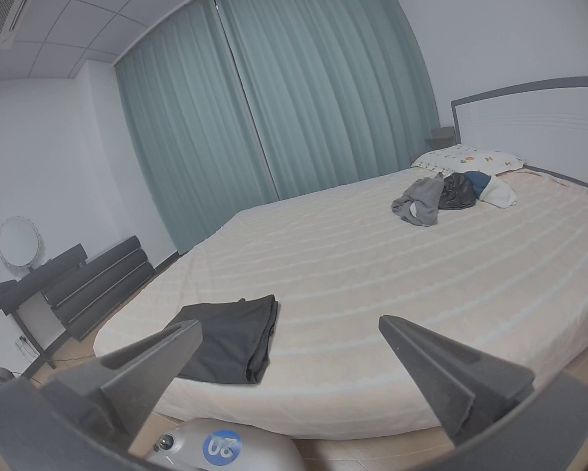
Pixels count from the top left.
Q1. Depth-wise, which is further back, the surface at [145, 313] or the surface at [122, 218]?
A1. The surface at [122, 218]

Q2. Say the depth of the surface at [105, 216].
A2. 178 cm

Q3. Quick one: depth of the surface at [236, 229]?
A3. 123 cm

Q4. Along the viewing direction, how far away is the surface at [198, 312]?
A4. 48 cm

